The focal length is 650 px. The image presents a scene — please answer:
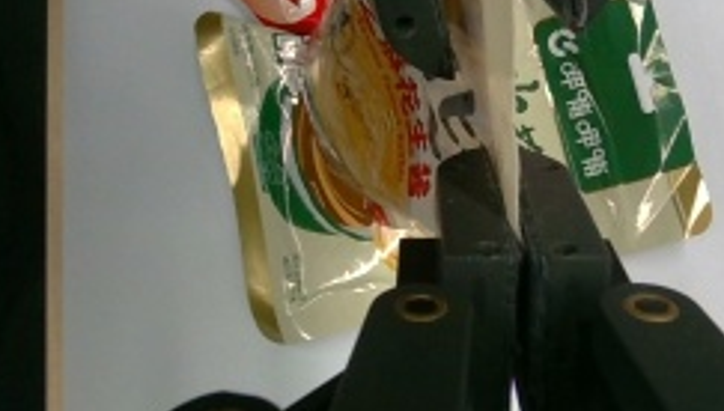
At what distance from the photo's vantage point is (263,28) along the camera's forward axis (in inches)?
9.45

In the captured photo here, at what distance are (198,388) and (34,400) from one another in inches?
4.12

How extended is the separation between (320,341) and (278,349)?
0.049 ft

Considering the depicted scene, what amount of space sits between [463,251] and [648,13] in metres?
0.212

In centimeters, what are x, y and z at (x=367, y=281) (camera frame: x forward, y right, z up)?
(23.7, 0.3, -2.7)

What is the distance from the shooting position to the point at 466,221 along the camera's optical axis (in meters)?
0.081

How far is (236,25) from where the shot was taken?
243 millimetres

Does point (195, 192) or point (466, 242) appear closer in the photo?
point (466, 242)

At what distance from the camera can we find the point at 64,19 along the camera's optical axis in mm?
249

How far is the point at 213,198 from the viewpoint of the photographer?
245 millimetres

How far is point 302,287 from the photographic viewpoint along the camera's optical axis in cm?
23.5

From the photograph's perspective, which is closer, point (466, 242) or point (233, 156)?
point (466, 242)

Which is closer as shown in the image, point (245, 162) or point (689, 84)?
point (245, 162)

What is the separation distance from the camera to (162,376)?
23.7cm

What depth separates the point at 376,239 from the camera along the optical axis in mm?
236

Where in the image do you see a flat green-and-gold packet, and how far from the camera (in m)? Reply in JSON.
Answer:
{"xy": [615, 84], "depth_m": 0.246}

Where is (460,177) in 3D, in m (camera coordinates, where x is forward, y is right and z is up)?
(0.091, 0.014, 0.004)

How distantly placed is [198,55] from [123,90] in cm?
3.0
